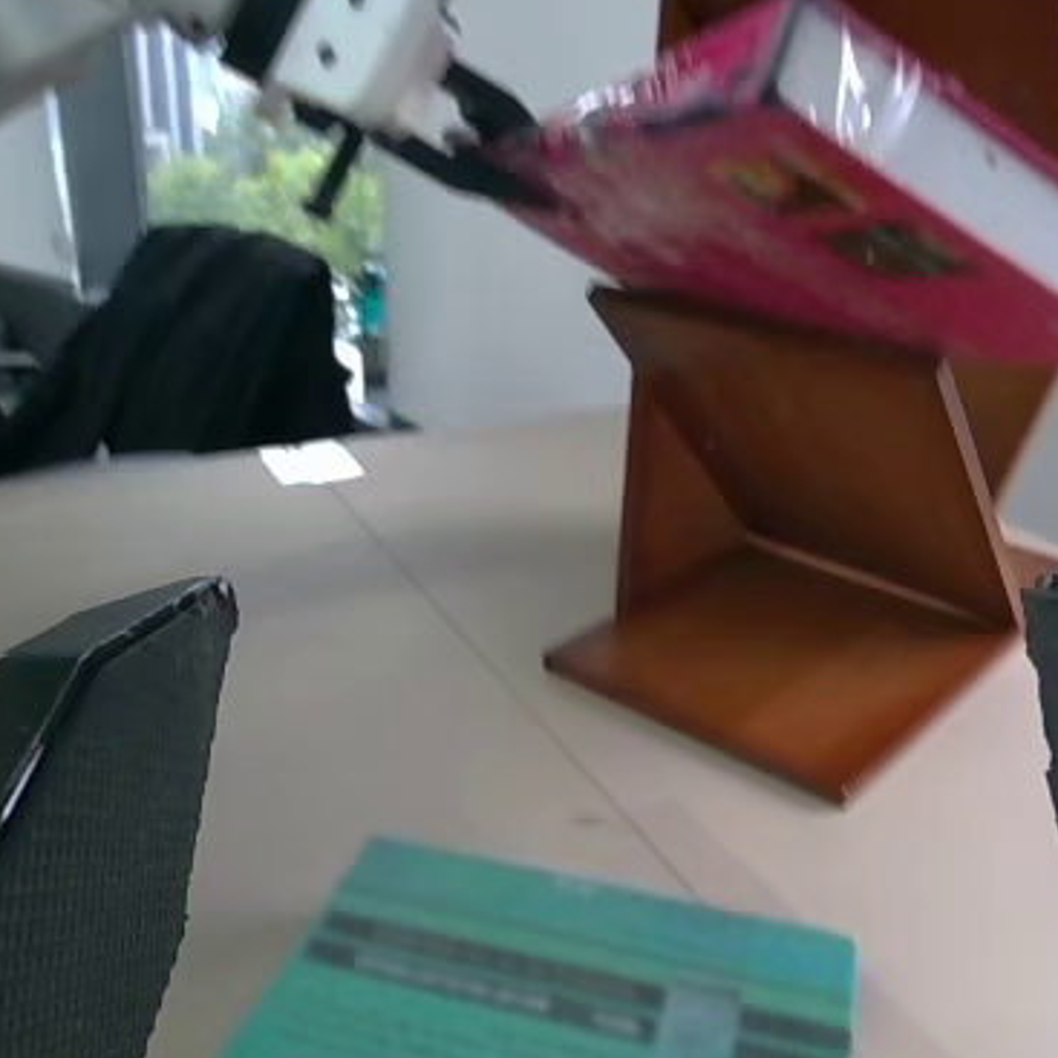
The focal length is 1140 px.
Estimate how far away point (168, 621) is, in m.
0.092
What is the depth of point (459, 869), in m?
0.352
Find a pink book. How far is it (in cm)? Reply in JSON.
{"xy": [791, 171], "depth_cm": 28.4}
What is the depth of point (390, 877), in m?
0.349
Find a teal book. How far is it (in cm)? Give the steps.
Pixel: (477, 1021)
Opposite edges: (252, 1013), (851, 1013)
Size in pixels = 851 − 252 = 599 px
Real size ≈ 16.1 cm
Depth = focal length × real size ÷ size in pixels = 1140 × 16.1 ÷ 599 = 30.6 cm
